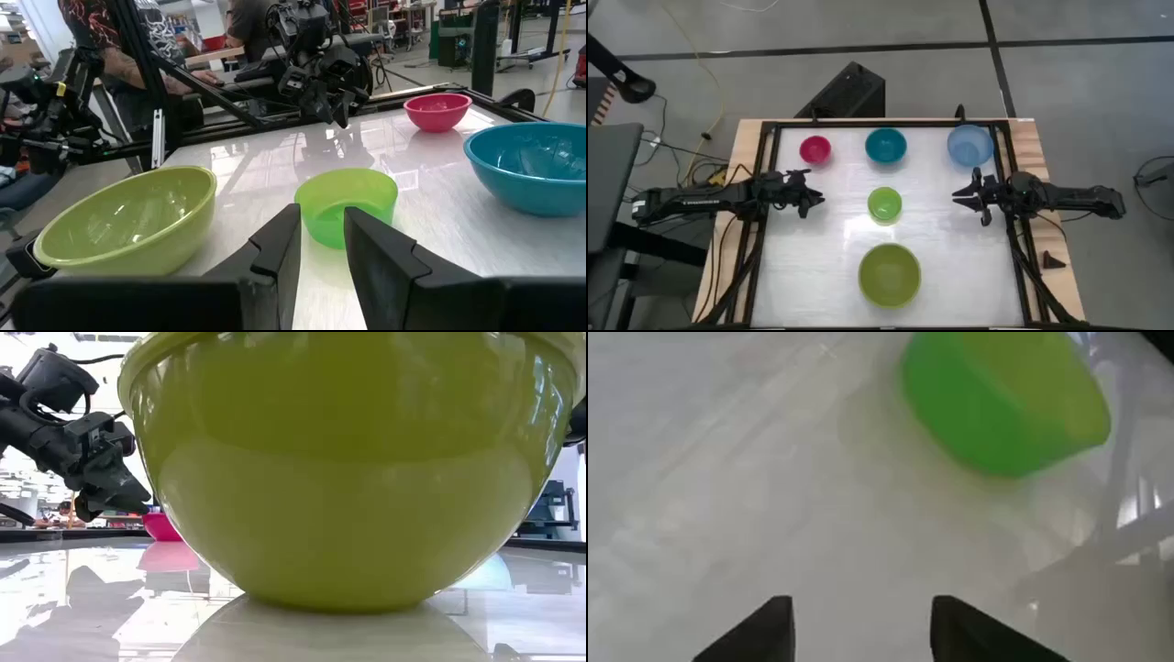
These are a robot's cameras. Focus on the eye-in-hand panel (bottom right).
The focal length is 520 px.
Projected onto the approach axis, the distance from the fingertips to the small green bowl at <1000, 358> comes to 25.3 centimetres.
For the TCP to aim directly at the small green bowl at <1000, 358>, the required in-plane correction is 10.8 centimetres right and 4.8 centimetres up.
